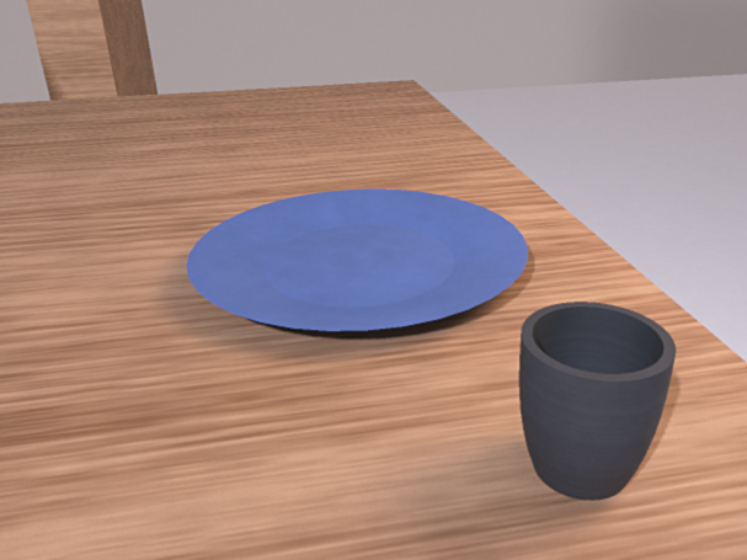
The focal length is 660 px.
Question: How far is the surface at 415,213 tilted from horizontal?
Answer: 16 degrees

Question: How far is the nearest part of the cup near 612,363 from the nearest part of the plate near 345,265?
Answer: 90 mm

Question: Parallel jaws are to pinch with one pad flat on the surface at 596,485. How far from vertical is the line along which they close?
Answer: 75 degrees

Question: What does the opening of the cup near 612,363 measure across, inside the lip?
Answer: 51 mm

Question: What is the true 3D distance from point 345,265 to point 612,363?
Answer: 232 mm

